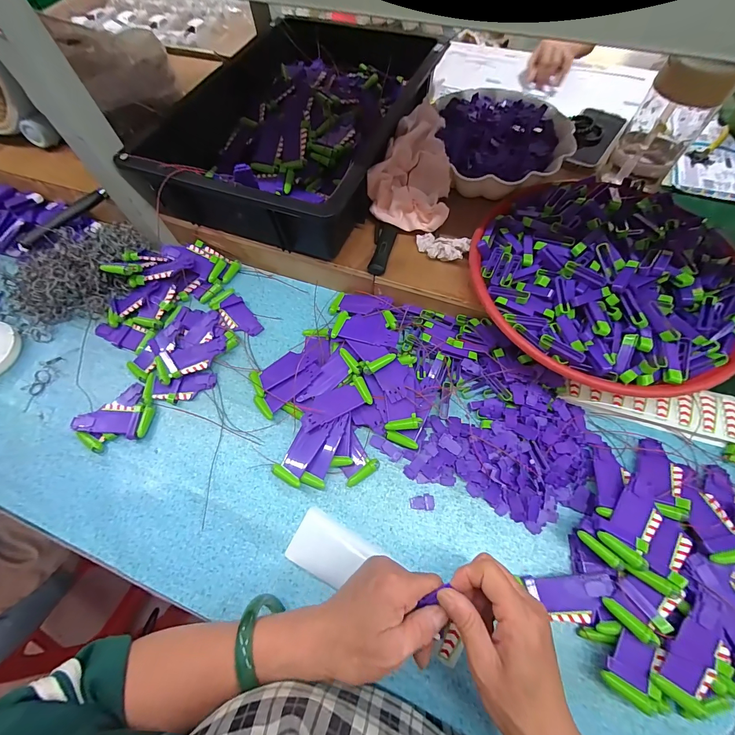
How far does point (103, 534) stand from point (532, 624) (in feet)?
1.431

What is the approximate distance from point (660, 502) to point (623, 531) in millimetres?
60

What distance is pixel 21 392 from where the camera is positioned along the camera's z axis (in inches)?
17.92

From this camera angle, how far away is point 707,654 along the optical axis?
0.285 metres

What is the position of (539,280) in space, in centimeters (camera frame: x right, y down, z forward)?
(19.6, -9.9, 38.2)

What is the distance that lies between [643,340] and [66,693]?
1.942 feet

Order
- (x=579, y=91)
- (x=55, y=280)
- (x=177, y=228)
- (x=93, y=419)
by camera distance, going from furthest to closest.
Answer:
(x=579, y=91), (x=177, y=228), (x=55, y=280), (x=93, y=419)

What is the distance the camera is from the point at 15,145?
1.919 ft

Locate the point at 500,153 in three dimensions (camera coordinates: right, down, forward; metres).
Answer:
(0.182, -0.292, 0.456)

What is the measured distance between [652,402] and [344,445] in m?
0.371

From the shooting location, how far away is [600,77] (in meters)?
0.771

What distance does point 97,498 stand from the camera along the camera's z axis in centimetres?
39.5

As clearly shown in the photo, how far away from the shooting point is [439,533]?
14.38 inches

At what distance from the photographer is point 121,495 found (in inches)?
15.37

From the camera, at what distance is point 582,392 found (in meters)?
0.410

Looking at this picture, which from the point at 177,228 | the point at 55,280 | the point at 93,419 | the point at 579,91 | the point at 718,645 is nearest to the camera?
the point at 718,645

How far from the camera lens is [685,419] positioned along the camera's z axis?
0.389 meters

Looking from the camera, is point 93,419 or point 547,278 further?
point 93,419

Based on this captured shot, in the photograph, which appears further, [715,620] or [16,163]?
[16,163]

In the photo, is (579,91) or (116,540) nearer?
(116,540)

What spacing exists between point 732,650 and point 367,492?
13.42 inches

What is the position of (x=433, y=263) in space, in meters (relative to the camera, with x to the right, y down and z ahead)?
(0.089, -0.139, 0.450)

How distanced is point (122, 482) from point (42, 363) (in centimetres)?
22.5
